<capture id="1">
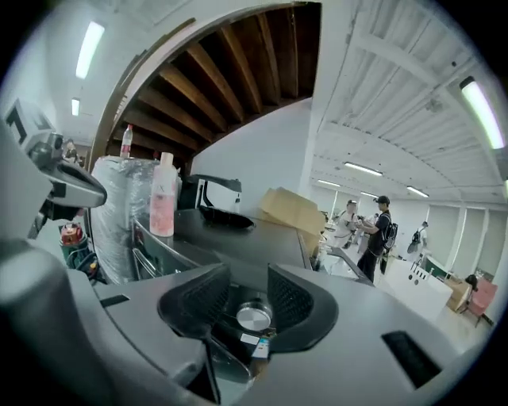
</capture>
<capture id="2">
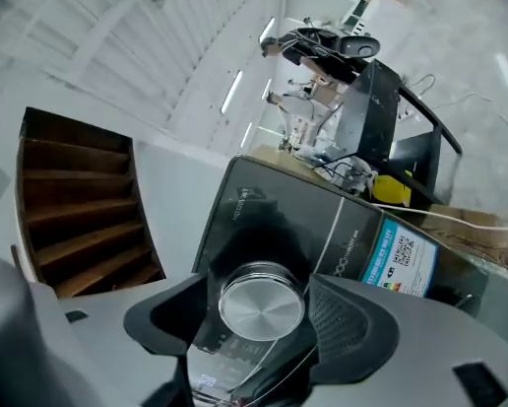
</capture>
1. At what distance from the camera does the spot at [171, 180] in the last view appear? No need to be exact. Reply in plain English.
5ft, roughly.
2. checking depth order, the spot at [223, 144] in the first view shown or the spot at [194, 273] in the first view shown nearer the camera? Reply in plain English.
The spot at [194, 273] in the first view shown, it seems.
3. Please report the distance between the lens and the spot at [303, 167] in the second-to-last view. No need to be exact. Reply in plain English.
The depth is 5ft.
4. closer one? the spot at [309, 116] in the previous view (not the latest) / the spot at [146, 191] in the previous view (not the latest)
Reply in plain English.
Going with the spot at [146, 191] in the previous view (not the latest).
